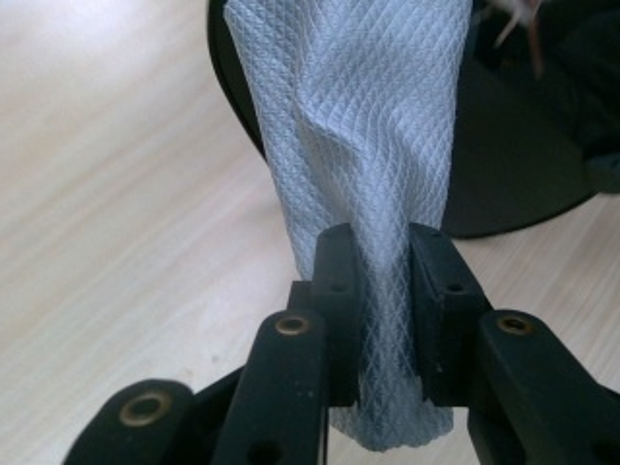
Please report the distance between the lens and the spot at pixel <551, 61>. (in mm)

156 mm

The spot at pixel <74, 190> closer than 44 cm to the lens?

Yep

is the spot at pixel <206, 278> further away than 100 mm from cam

Yep

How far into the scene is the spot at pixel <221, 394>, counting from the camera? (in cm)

6.9 cm

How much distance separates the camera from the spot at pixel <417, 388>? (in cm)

8.8 cm

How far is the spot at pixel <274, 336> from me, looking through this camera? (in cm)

6.7 cm

